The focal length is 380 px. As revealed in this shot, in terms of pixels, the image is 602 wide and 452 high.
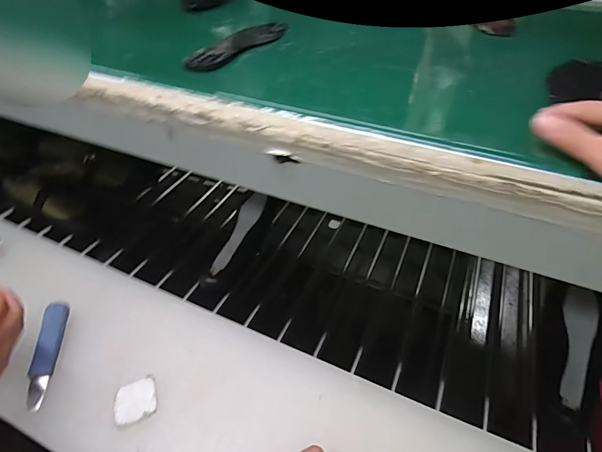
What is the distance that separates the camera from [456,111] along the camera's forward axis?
0.42 m

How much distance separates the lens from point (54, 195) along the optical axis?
0.78 metres

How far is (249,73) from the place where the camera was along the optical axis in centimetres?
51.1

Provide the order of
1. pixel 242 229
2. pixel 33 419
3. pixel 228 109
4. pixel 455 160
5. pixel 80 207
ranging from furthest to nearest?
pixel 80 207 → pixel 242 229 → pixel 33 419 → pixel 228 109 → pixel 455 160

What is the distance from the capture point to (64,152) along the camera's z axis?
0.91 m

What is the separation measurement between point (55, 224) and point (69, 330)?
0.34 meters

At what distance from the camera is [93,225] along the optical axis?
0.80 metres

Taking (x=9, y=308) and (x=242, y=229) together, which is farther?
(x=242, y=229)

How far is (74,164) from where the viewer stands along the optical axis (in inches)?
31.72

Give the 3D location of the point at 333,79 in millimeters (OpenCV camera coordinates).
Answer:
(43, -192, 498)

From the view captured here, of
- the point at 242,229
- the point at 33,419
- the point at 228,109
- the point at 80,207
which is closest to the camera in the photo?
the point at 228,109

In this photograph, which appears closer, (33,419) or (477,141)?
(477,141)

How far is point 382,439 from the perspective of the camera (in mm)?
471

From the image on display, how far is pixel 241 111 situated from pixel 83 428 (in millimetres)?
424

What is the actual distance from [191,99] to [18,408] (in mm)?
433

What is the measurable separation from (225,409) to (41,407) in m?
0.23

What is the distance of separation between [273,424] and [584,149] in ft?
1.44

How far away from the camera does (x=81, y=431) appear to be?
461 mm

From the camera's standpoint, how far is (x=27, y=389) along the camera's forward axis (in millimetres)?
488

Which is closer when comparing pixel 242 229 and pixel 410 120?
pixel 410 120

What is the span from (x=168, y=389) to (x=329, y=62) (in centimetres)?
50.0

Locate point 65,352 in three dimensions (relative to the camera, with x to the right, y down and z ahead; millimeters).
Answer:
(-331, 178, 537)

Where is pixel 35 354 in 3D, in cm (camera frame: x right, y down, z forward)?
(-35.9, 17.4, 51.6)
